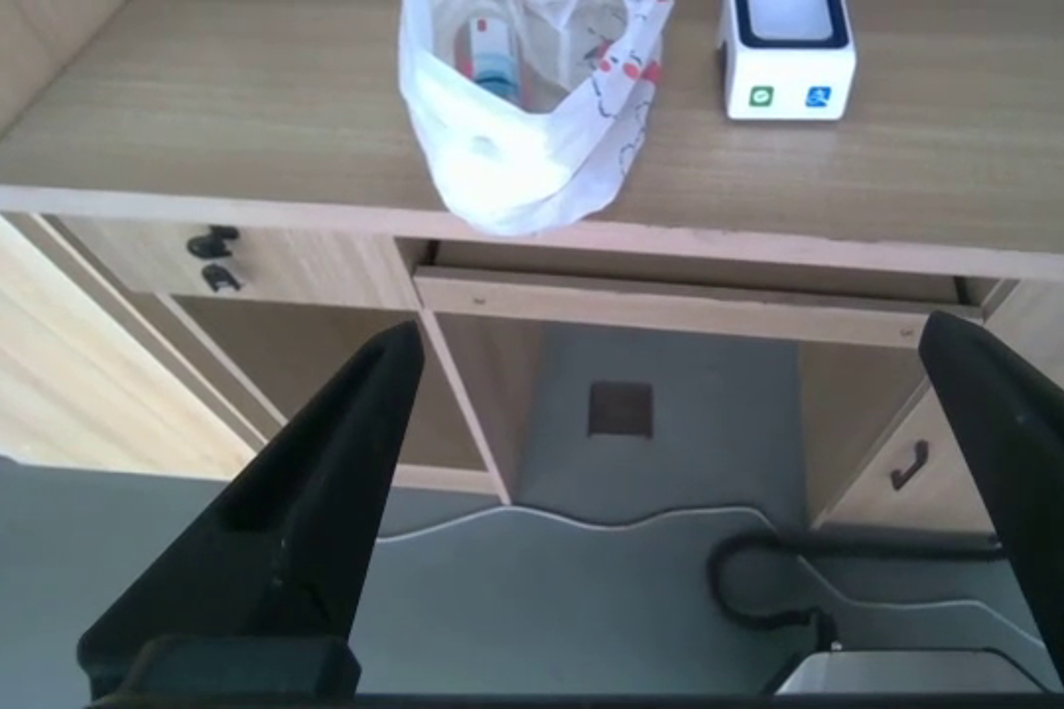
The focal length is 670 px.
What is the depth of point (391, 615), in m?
1.03
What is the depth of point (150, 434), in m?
0.94
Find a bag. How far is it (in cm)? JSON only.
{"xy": [527, 168], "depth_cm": 40.9}
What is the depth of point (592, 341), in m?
1.31
